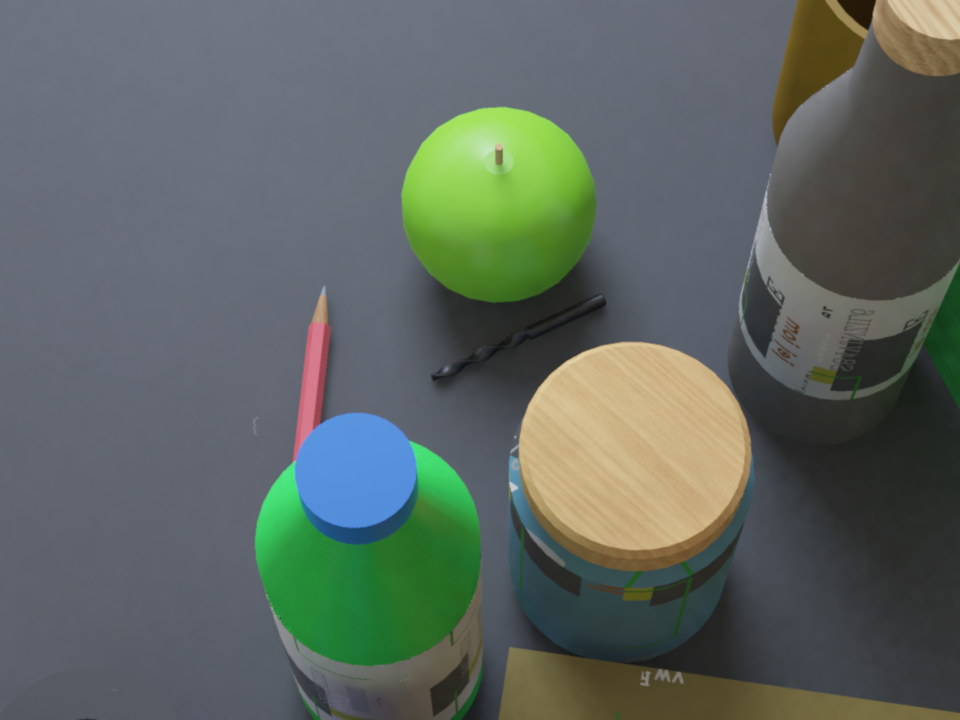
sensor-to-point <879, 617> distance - 69.5 cm
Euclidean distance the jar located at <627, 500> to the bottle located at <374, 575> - 8.7 cm
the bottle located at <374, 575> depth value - 54.8 cm
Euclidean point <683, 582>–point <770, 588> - 9.2 cm
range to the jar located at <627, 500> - 59.9 cm
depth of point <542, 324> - 73.1 cm
